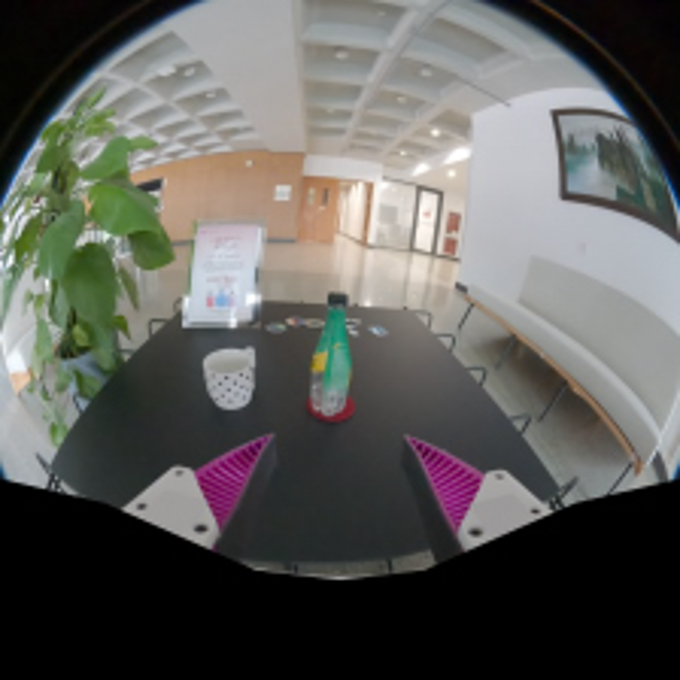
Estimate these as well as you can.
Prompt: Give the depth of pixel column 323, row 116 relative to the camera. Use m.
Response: ~3.983 m

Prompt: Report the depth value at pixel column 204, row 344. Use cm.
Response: ~63.6 cm

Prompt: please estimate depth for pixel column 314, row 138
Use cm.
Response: ~509.1 cm

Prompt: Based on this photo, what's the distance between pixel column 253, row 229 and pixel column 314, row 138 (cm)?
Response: ~635.2 cm

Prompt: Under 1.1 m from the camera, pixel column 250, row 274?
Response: yes

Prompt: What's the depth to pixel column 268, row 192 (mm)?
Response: ~6187 mm

